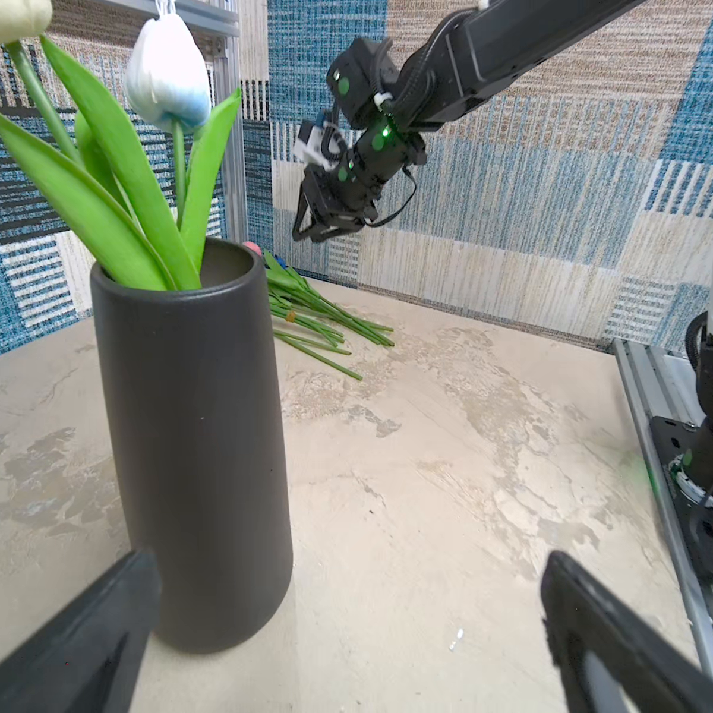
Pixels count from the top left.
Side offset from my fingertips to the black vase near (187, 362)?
left: 6.0 cm
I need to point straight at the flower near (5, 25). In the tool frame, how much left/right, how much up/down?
left: 10.8 cm, up: 11.6 cm
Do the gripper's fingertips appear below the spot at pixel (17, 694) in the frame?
no
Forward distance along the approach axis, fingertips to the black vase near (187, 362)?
7.6 cm
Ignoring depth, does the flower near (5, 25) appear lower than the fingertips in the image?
no
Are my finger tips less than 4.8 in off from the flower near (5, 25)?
no
